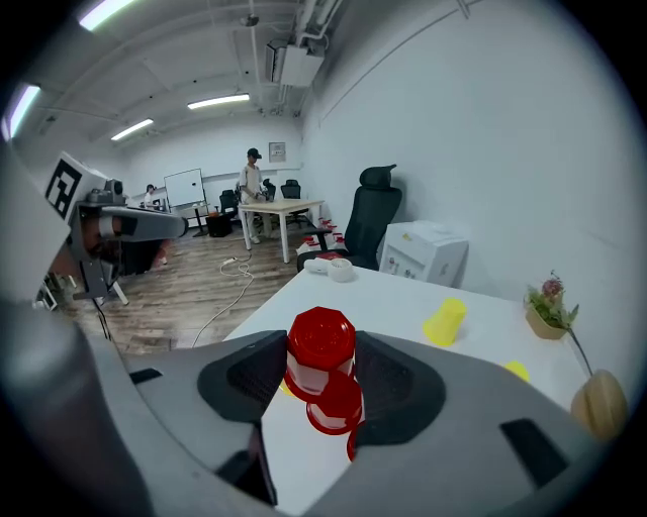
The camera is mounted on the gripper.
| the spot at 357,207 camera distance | 1.193m |
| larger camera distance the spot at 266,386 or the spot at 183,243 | The spot at 183,243 |
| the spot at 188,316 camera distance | 1.114m |
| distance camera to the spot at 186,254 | 2.262m |
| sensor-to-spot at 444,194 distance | 0.648m |
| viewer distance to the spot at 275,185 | 4.105m |
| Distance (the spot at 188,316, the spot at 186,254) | 1.790m |
